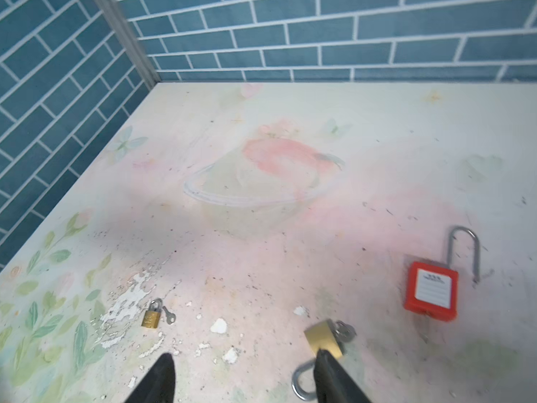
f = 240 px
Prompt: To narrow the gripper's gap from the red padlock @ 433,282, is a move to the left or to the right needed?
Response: right

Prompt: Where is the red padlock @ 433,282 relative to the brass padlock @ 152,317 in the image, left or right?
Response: right

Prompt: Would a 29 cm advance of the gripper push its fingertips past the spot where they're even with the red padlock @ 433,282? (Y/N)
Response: Y

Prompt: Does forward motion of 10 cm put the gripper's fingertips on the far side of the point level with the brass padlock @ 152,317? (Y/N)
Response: N

